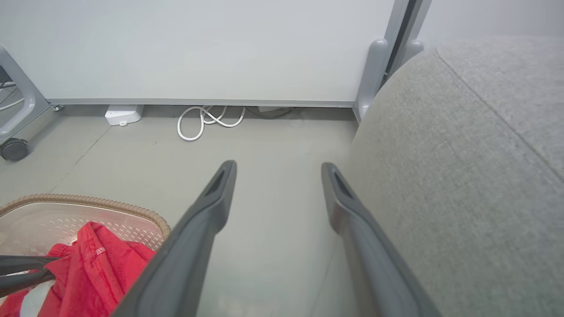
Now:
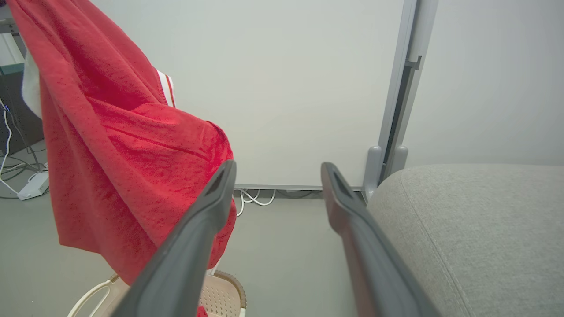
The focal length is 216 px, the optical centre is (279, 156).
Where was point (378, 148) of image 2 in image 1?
[383, 42]
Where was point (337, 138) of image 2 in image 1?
[327, 24]
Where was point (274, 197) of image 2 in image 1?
[243, 116]
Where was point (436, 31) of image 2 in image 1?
out of view
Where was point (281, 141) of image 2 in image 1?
[246, 30]
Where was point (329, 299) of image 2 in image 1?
[306, 236]
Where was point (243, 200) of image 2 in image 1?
[203, 120]
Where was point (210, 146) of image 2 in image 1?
out of view
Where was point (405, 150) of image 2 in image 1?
[419, 47]
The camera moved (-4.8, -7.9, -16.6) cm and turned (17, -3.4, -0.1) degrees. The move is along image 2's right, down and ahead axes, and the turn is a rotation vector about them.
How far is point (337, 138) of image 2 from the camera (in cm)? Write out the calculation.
In image 1: (327, 24)
Lens distortion: small
Without the rotation = (327, 24) rotated by (-17, 3.4, 0.1) degrees = (334, 99)
Parallax in y = 99 - 138 = -39 px
Pixels from centre = 99 - 156 = -57 px
Depth = (focal length * move down - pixels from centre * move ahead) / parallax = (216 * (-7.9) - (-57) * (-16.6)) / (-39) = (-1706.4 - 946.2) / (-39) = -2652.6 / (-39) = 68.0 cm
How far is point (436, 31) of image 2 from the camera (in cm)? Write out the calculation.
In image 1: out of view, so can't triangulate
Estimated depth: about 50.5 cm
